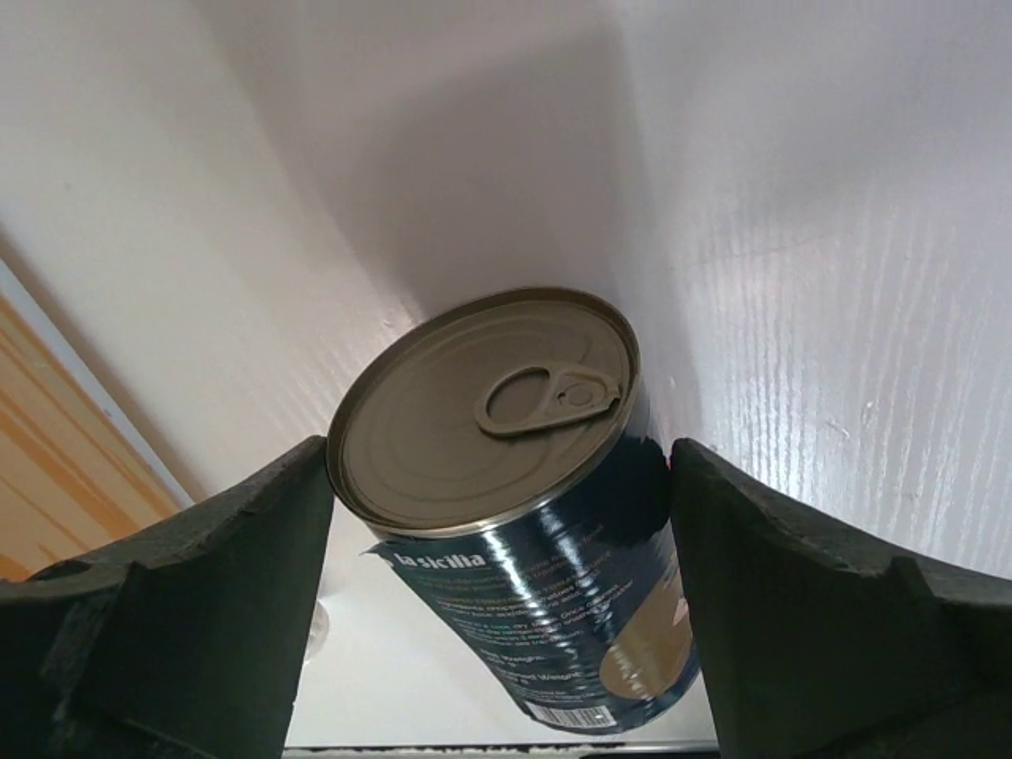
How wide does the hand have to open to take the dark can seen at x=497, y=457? about 2.5in
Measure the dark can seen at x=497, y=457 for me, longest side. about 4.3in
